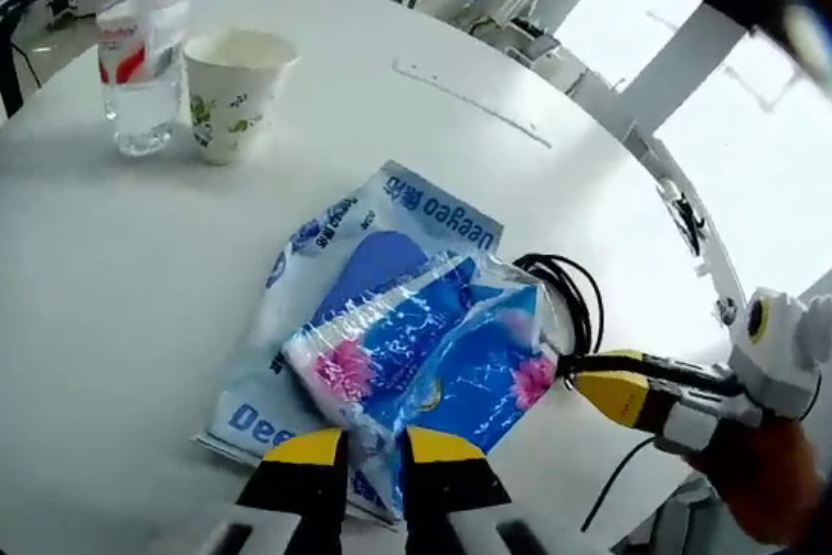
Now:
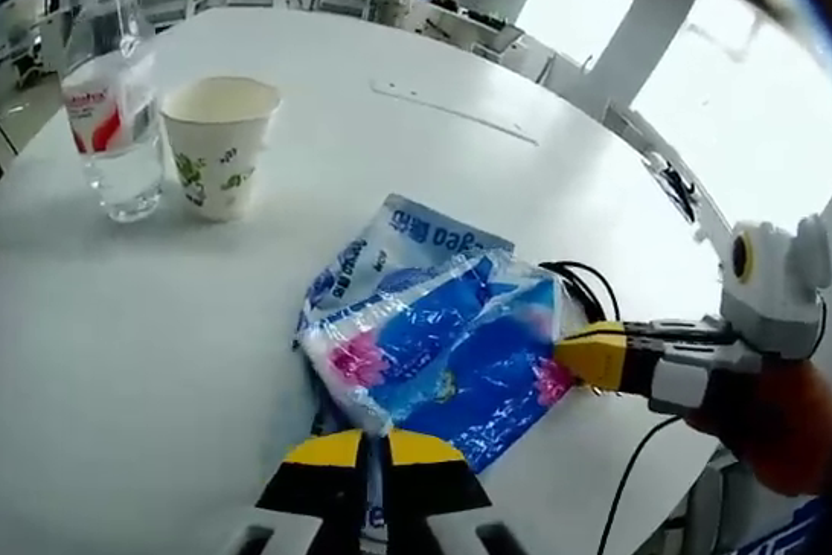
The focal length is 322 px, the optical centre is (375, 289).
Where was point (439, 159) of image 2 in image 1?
[447, 141]
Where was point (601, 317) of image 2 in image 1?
[584, 317]
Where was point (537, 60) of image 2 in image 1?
[569, 73]
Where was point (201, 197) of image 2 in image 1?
[208, 138]
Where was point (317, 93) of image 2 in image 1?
[339, 63]
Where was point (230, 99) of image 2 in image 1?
[250, 52]
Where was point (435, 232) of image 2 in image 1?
[426, 202]
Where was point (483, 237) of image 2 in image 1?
[474, 214]
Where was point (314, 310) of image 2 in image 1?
[295, 254]
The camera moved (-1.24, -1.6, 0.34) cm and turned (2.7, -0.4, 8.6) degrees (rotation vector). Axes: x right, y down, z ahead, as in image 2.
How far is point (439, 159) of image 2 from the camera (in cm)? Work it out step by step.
Same point in image 1: (447, 141)
Lens distortion: too large to triangulate
Estimated depth ≈ 31.4 cm
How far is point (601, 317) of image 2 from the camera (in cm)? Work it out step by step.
Same point in image 1: (584, 317)
Lens distortion: too large to triangulate
Estimated depth ≈ 24.3 cm
